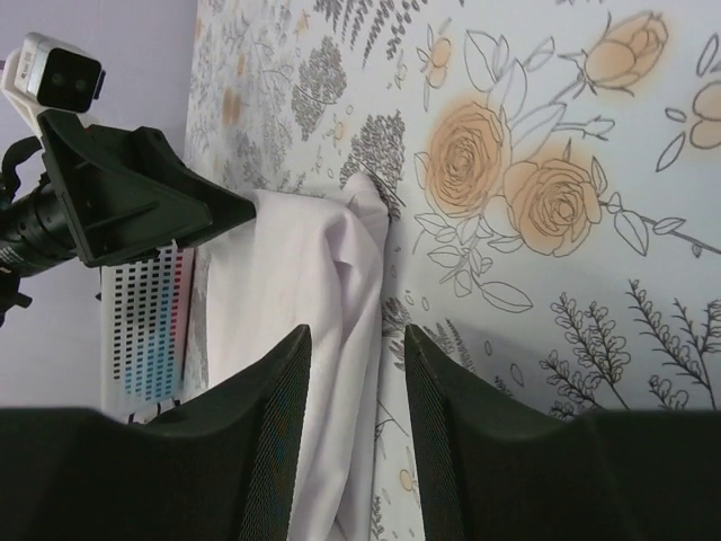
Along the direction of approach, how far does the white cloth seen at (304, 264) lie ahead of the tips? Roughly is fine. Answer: 6 cm
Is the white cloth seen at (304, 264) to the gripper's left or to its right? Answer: Left
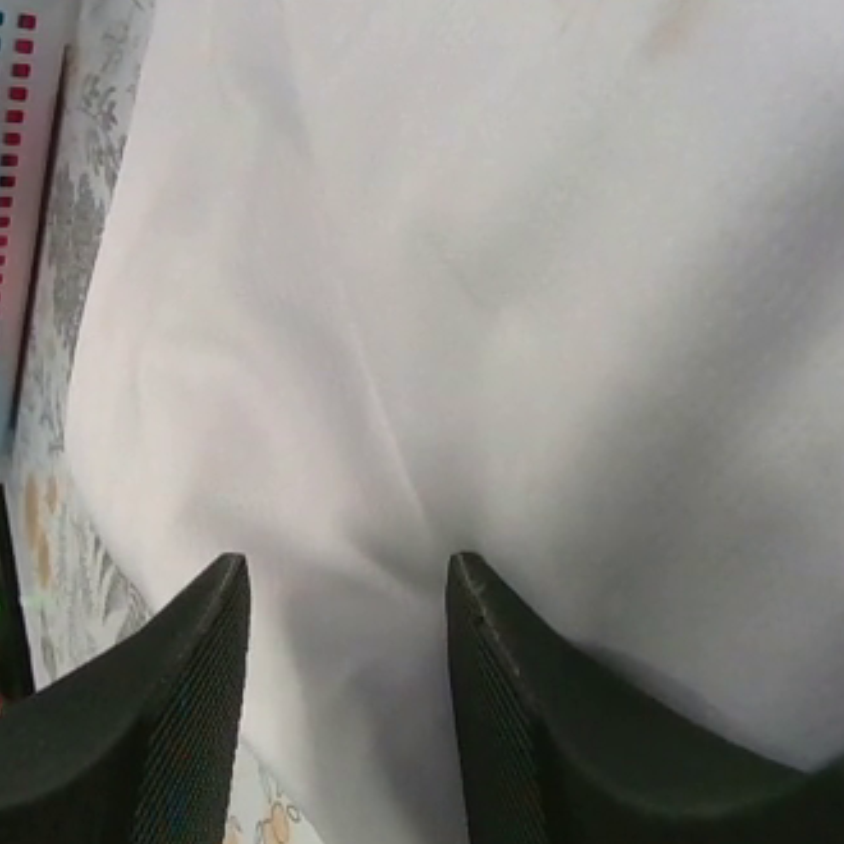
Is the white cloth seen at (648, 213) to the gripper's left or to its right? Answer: Right
